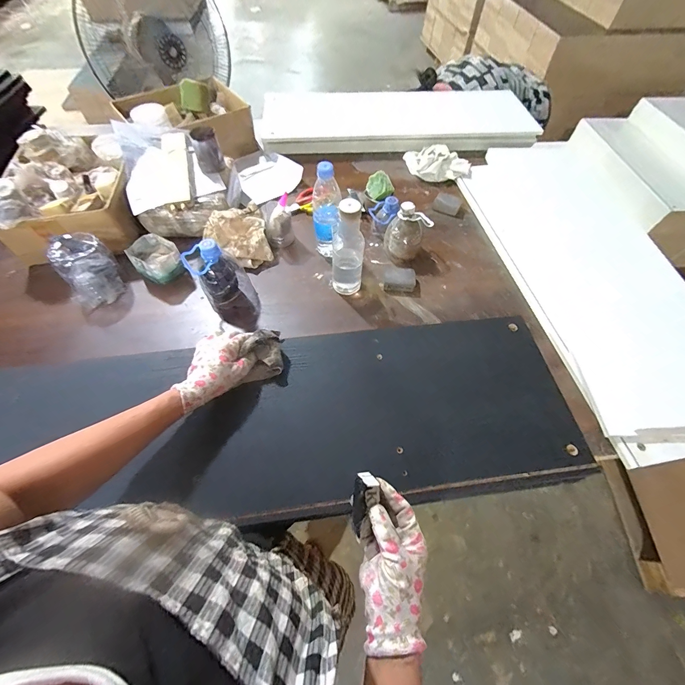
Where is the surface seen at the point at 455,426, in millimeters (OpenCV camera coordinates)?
(178, 132, 499)

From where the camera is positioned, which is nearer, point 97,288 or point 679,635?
point 97,288

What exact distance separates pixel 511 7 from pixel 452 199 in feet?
6.286

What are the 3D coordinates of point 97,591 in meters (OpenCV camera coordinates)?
(-0.146, 0.148, 0.189)

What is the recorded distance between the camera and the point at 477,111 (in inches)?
41.58

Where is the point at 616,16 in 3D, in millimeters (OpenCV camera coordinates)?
(1351, -1611, 1567)

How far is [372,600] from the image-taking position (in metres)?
0.334

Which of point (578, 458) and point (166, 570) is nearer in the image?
point (166, 570)

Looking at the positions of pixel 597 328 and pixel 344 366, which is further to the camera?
pixel 597 328

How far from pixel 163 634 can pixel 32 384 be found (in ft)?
1.647

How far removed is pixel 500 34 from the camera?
6.225 ft

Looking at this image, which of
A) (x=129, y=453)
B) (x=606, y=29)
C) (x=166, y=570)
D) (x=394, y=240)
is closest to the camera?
(x=166, y=570)

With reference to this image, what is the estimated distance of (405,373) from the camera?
53.9 cm

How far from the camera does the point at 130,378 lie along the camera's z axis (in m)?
0.508

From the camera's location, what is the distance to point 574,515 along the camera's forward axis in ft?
3.813

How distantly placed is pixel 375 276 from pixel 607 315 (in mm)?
534

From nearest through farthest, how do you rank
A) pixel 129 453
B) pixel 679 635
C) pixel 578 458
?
pixel 129 453, pixel 578 458, pixel 679 635

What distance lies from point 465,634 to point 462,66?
6.355 ft

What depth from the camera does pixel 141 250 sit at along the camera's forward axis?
2.315 feet

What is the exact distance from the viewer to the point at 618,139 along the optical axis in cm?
154.3

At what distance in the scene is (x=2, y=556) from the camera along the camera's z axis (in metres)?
0.190

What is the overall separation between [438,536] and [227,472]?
3.356 feet

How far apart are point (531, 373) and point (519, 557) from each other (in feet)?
3.252
